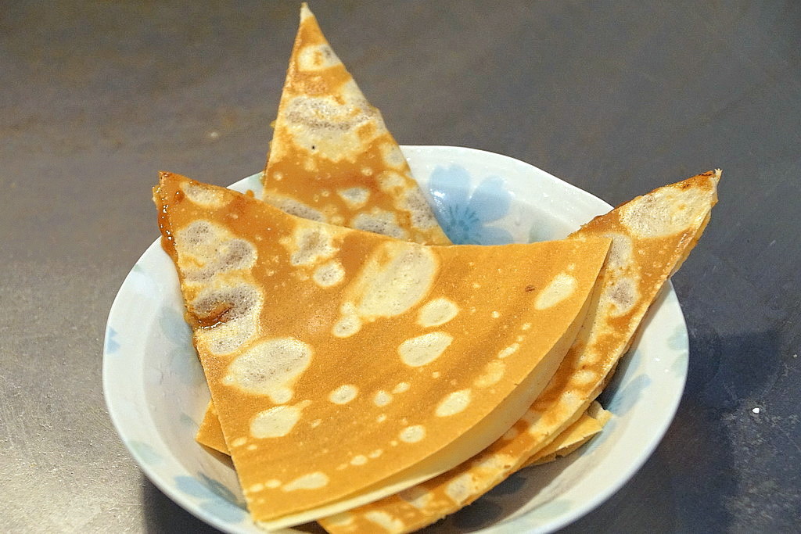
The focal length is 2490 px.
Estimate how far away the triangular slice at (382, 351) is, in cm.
72.7
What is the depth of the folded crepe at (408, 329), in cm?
72.7
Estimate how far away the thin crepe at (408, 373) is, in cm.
72.7
